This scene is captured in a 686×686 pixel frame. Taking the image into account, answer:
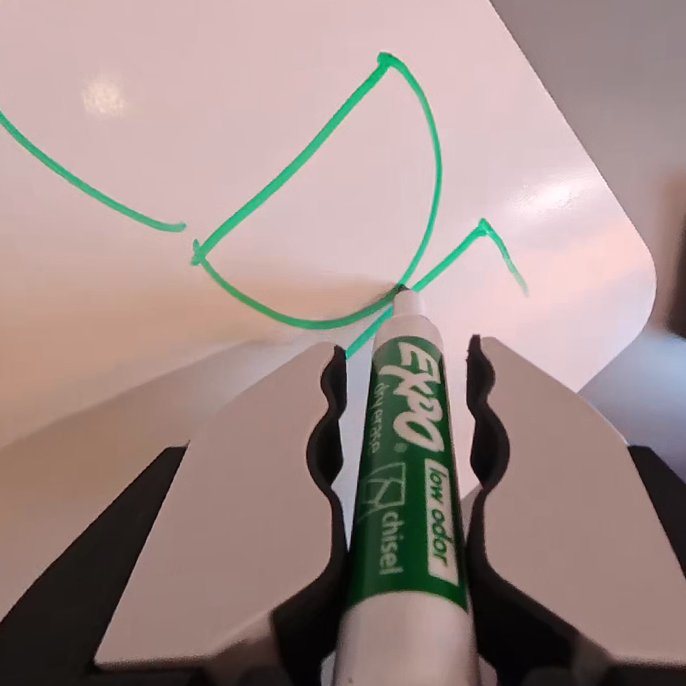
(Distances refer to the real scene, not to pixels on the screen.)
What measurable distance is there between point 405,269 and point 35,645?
121 millimetres

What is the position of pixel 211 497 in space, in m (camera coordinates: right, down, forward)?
(-0.019, 0.024, 0.085)

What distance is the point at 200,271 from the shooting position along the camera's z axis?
0.153m

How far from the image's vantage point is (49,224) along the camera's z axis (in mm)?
148

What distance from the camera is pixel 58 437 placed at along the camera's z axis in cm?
15.5

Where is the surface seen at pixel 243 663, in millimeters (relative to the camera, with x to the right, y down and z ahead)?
(-11, 38, 64)

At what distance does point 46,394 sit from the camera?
15.3cm

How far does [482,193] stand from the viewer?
158mm

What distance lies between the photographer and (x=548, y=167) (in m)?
0.159

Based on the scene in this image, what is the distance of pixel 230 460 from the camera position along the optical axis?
92 mm

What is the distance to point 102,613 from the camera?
2.70 inches

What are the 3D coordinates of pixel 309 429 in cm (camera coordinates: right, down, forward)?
(-0.5, 1.6, 9.8)

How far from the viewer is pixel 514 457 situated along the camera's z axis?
87 mm
